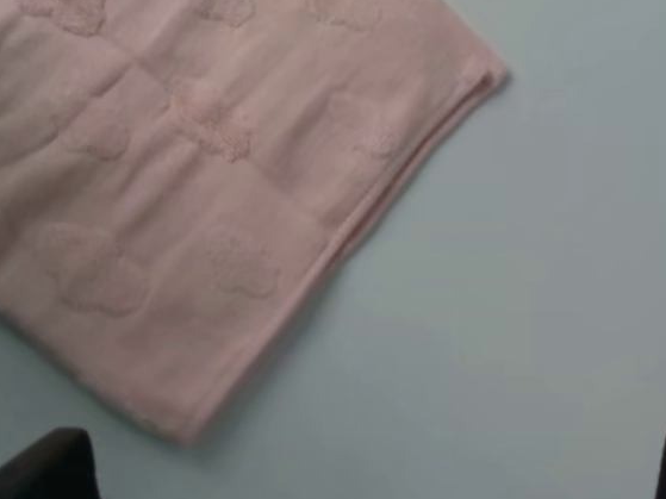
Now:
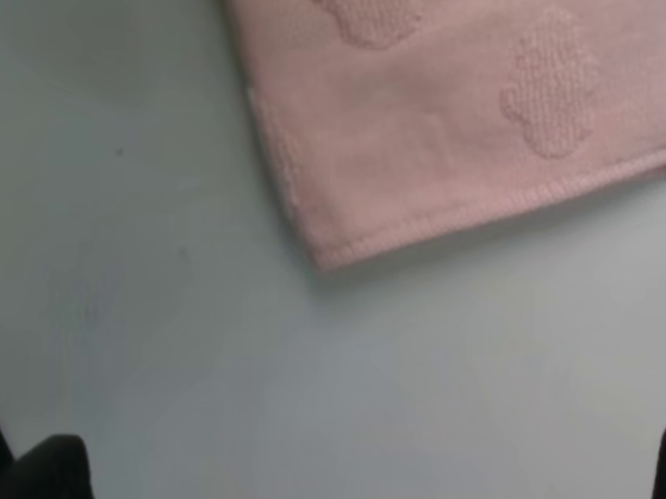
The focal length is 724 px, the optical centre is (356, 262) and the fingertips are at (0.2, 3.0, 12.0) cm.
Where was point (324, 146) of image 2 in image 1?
[140, 377]
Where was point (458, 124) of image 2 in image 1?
[208, 314]
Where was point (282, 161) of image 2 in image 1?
[121, 401]
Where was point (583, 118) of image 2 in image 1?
[269, 265]
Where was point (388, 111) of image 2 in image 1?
[165, 334]
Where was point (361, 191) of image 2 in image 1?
[179, 384]
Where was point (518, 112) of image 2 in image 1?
[233, 286]
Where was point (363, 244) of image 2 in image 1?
[200, 412]
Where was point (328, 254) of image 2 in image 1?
[184, 431]
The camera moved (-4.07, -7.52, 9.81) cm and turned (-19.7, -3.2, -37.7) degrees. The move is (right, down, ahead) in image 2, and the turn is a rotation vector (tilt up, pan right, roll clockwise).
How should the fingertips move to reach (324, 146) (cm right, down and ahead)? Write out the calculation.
Match in image 1: (140, 377)
Lens distortion: small
With the camera's turn undone = (140, 377) rotated by (19.7, 3.2, 37.7) degrees = (229, -4)
Shift in y = -4 - 146 = -150 px
Pixels from centre = -4 - 262 = -266 px
Depth = (focal length * move down - pixels from centre * move ahead) / shift = (724 * (-7.52) - (-266) * 9.81) / (-150) = (-5444.48 - (-2609.46)) / (-150) = -2835.02 / (-150) = 18.9 cm
Right of the camera = (x - centre x) * depth / focal length = (324 - 356) * 18.9 / 724 = -0.8 cm
Down from the camera = (y - centre y) * depth / focal length = (146 - 262) * 18.9 / 724 = -3.0 cm
From the fingertips = (right, down, depth) - fingertips = (-0.8, -3.0, 18.9) - (0.2, 3.0, 12.0) = (-1.0, -6.0, 6.9) cm
If I closed now, would that point be between the fingertips? no
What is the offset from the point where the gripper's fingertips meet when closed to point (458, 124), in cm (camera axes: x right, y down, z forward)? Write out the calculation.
Match in image 1: (208, 314)
Lens distortion: small
With the camera's turn undone = (208, 314) rotated by (19.7, 3.2, 37.7) degrees = (322, -16)
Shift in y = -16 - 124 = -140 px
Pixels from centre = -16 - 262 = -278 px
Depth = (focal length * move down - pixels from centre * move ahead) / shift = (724 * (-7.52) - (-278) * 9.81) / (-140) = (-5444.48 - (-2727.18)) / (-140) = -2717.3 / (-140) = 19.4 cm
Right of the camera = (x - centre x) * depth / focal length = (458 - 356) * 19.4 / 724 = 2.7 cm
Down from the camera = (y - centre y) * depth / focal length = (124 - 262) * 19.4 / 724 = -3.7 cm
From the fingertips = (right, down, depth) - fingertips = (2.7, -3.7, 19.4) - (0.2, 3.0, 12.0) = (2.5, -6.7, 7.4) cm
If I closed now, would that point be between the fingertips? no
